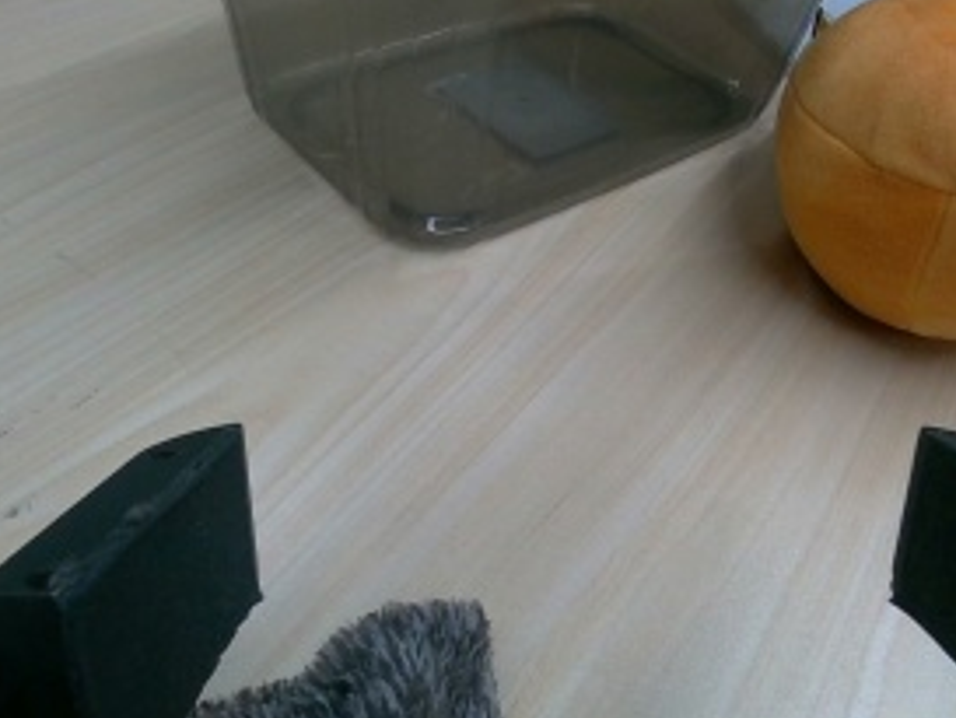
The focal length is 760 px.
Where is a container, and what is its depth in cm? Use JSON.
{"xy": [474, 103], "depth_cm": 21.3}
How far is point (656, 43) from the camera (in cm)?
24.3
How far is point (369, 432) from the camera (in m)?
0.20
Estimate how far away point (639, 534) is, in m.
0.19
